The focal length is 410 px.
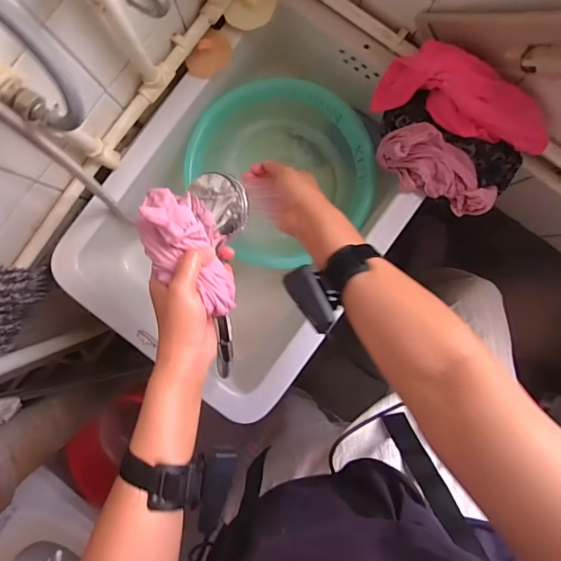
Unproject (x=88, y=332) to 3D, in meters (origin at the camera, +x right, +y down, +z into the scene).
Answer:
(-0.400, 0.103, 0.837)

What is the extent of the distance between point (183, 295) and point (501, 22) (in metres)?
0.486

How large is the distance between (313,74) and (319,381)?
2.583 feet

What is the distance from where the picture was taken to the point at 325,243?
1.498 ft

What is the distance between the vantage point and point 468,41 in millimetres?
523

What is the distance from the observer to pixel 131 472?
1.223 ft

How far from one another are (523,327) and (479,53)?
0.807m

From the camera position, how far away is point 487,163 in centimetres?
59.7

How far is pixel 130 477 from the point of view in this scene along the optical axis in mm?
372

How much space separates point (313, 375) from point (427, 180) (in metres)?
0.714

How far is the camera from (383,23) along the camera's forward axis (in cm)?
59.6

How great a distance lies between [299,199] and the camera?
482mm

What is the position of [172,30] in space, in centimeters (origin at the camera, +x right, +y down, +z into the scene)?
(-15.5, -35.9, 54.3)

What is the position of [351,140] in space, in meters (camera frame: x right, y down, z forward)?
(0.117, -0.243, 0.692)

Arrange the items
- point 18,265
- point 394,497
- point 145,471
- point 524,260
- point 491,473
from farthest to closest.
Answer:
point 524,260 → point 18,265 → point 394,497 → point 145,471 → point 491,473

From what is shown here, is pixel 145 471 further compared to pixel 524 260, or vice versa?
pixel 524 260

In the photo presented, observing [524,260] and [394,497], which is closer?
[394,497]

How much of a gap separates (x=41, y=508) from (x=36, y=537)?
0.068m

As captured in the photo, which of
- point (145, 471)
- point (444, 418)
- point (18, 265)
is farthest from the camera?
point (18, 265)

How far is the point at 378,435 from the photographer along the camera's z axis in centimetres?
57.3

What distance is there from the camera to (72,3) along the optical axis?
367mm

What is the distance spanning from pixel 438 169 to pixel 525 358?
0.793 metres

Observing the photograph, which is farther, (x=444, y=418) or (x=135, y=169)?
(x=135, y=169)
